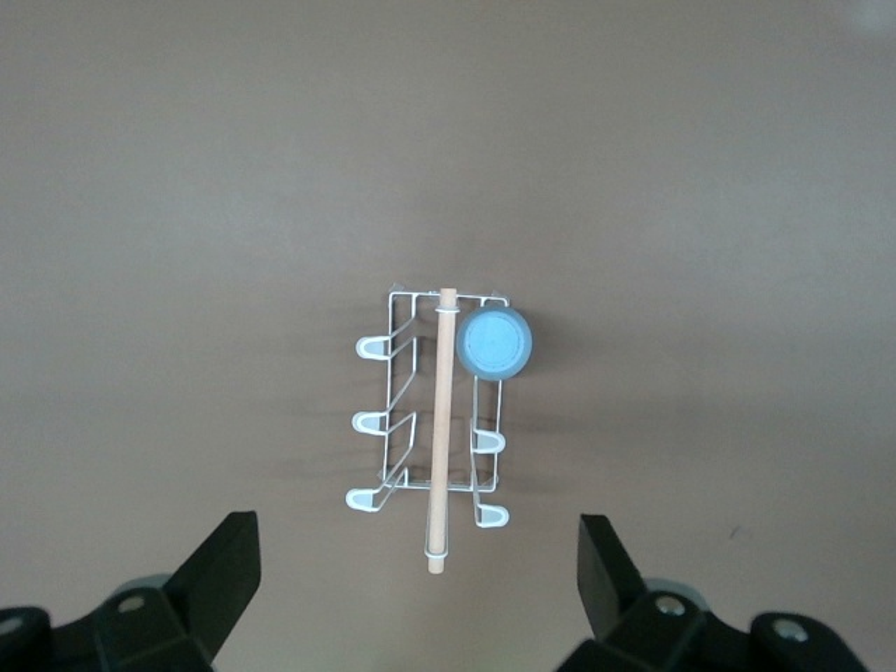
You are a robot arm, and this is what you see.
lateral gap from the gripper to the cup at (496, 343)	4.7cm right
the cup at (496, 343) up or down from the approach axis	up
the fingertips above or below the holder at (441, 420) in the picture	below
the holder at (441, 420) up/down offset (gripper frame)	3.1cm down
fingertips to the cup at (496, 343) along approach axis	30.5cm
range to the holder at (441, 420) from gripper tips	30.1cm
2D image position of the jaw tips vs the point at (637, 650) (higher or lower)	higher
